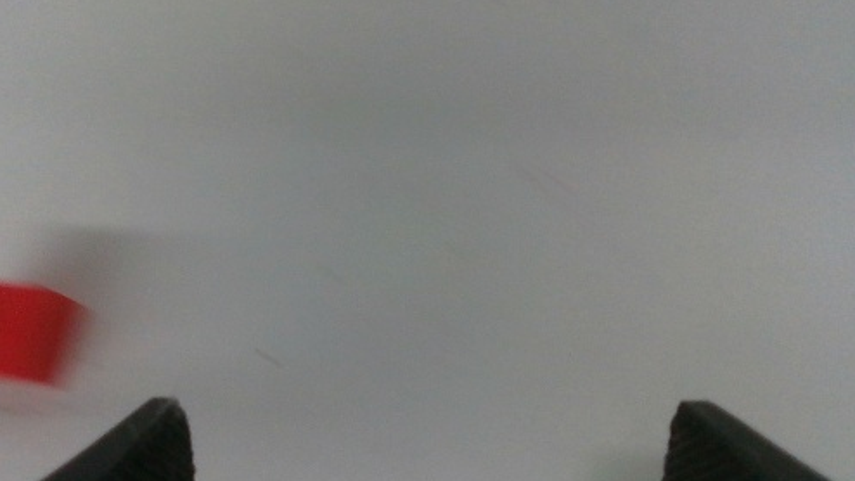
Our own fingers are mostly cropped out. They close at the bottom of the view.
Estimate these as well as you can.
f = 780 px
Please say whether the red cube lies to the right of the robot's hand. no
